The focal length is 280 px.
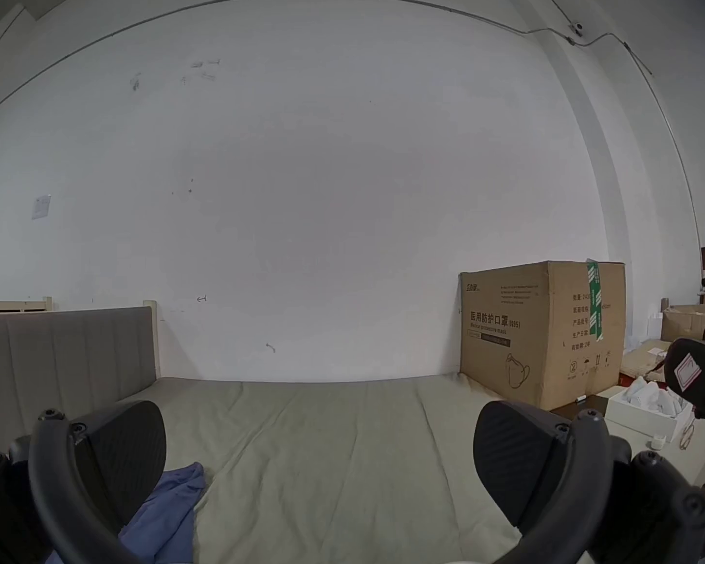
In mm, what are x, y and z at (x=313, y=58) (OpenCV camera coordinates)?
(-194, -1338, 1292)

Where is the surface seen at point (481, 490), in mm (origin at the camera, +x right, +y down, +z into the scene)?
(276, 420, 423)

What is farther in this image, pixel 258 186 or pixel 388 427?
pixel 258 186

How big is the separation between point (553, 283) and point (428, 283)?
2.092 feet

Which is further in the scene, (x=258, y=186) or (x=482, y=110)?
(x=482, y=110)

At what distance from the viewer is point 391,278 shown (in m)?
1.293

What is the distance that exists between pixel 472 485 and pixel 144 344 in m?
1.299

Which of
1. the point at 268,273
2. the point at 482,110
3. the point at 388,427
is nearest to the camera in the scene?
the point at 388,427

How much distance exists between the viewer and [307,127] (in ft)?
4.168

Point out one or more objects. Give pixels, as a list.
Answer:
- shirt (175, 502)

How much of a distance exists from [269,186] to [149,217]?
66.7cm

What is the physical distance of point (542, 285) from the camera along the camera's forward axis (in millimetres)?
768

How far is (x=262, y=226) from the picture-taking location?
122.1 cm

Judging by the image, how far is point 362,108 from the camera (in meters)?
1.313

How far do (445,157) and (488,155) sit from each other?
29.5 centimetres

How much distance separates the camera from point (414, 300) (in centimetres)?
130.4

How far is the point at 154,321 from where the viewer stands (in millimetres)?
1113

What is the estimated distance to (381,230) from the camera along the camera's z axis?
1.296 metres
